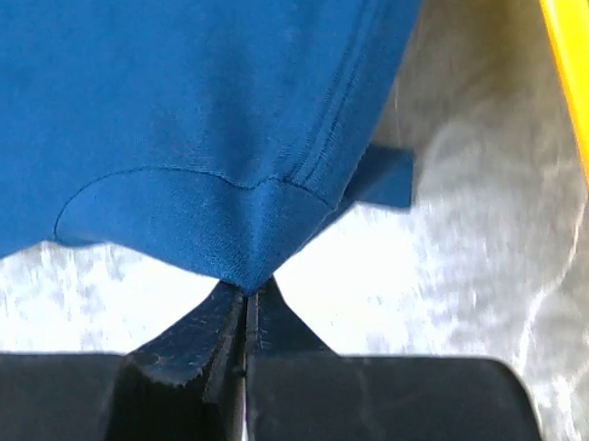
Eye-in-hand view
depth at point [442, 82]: 224mm
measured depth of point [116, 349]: 343mm
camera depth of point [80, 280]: 340mm
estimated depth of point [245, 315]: 102mm
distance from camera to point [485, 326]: 244mm
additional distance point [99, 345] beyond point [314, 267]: 79mm
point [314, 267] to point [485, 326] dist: 92mm
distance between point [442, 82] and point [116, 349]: 281mm
